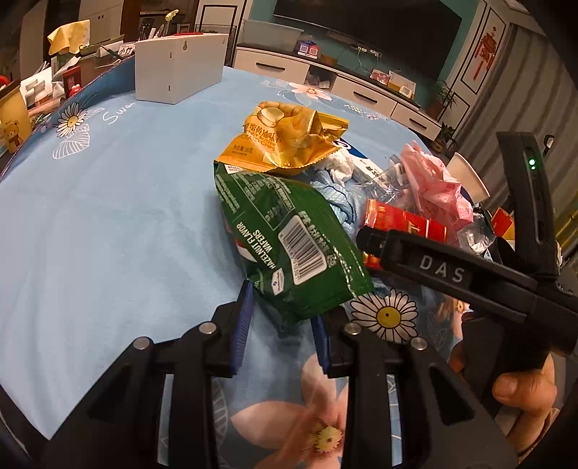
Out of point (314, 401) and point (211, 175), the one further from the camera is point (211, 175).
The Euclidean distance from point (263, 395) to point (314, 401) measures three centimetres.
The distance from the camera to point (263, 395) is ten centimetres.
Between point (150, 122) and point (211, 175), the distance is sixteen centimetres.
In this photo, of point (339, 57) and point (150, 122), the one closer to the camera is point (150, 122).
